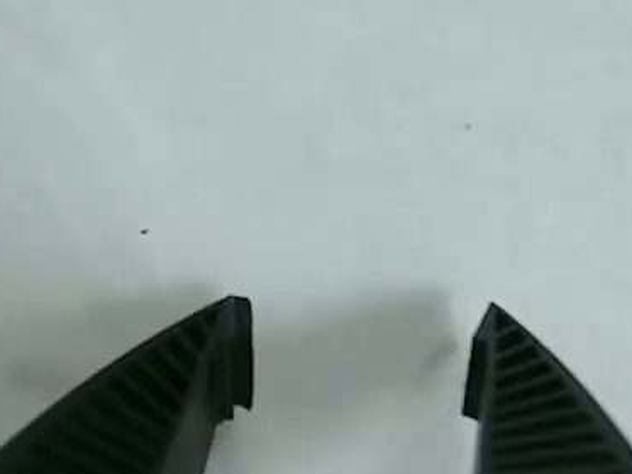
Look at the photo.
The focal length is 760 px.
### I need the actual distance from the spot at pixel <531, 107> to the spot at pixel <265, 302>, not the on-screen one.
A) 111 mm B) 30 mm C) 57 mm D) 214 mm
C) 57 mm

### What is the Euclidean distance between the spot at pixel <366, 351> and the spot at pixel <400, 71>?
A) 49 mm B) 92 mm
A) 49 mm

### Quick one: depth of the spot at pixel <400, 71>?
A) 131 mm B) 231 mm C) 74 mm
A) 131 mm

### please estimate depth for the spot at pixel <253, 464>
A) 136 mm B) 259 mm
A) 136 mm

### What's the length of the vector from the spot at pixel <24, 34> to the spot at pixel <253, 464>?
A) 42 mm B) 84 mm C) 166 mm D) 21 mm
B) 84 mm

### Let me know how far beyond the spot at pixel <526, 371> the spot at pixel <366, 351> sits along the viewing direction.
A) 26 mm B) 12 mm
A) 26 mm

